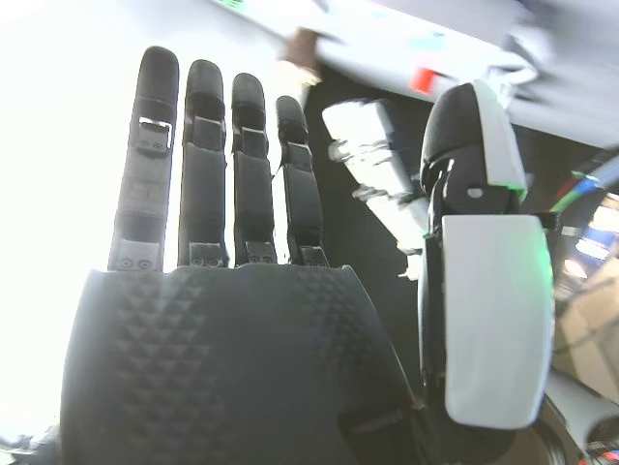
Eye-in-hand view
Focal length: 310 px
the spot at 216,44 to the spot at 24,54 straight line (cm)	25
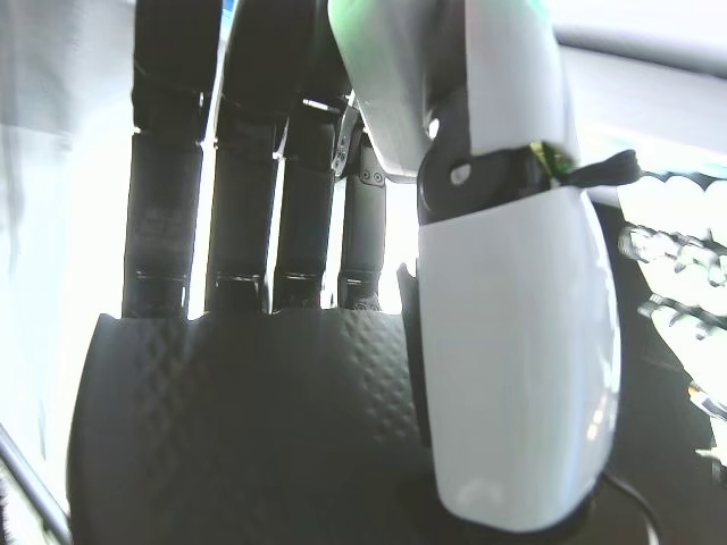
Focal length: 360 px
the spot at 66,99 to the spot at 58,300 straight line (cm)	20
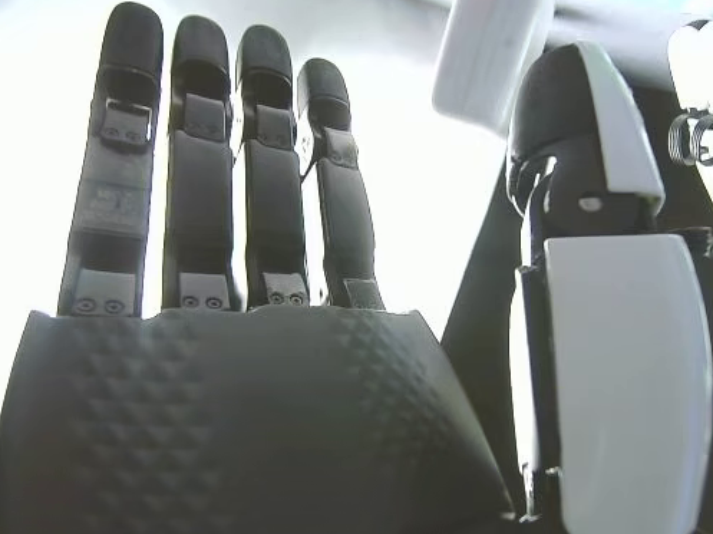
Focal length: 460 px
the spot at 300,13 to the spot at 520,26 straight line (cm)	33
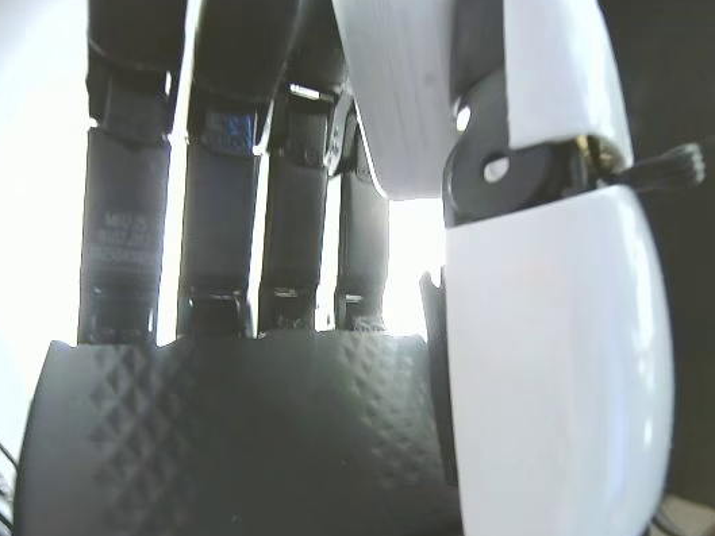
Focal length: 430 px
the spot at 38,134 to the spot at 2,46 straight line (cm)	6
